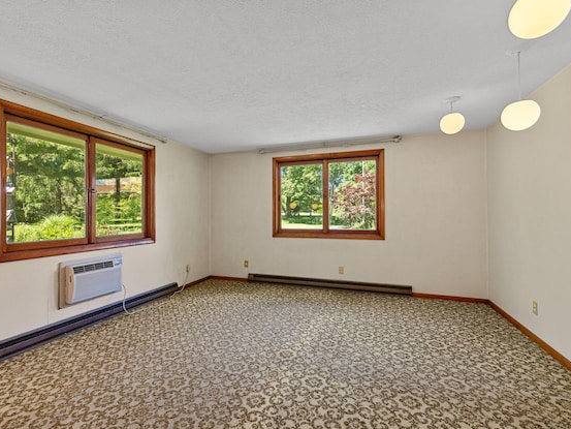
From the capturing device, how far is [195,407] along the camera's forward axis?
177 cm

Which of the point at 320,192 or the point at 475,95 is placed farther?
the point at 320,192

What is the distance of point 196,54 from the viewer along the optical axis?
1.99 m

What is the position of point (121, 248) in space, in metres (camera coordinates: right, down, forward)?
(-2.10, 0.43, 3.49)

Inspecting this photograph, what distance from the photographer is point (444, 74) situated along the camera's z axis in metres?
2.39

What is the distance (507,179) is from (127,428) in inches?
165

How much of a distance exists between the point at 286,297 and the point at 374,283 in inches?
54.6

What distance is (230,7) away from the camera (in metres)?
1.54

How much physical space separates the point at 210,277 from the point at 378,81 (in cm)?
431

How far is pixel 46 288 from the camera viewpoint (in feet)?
8.73

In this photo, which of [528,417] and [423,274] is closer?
[528,417]

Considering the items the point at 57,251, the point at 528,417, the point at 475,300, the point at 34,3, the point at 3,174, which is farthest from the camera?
the point at 475,300

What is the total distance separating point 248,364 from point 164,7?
99.7 inches

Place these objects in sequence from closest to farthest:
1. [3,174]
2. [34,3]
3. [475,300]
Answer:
[34,3] → [3,174] → [475,300]

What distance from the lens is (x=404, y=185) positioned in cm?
433

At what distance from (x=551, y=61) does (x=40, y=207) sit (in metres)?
4.67

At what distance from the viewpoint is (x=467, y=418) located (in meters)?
1.75

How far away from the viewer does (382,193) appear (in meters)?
4.43

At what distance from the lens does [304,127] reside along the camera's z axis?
378cm

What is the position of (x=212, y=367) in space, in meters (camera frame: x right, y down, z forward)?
(-0.60, 1.23, 2.25)

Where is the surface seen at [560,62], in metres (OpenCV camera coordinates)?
(2.09, -1.16, 2.24)

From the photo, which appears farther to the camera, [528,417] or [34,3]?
[528,417]

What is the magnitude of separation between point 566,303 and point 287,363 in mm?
2266
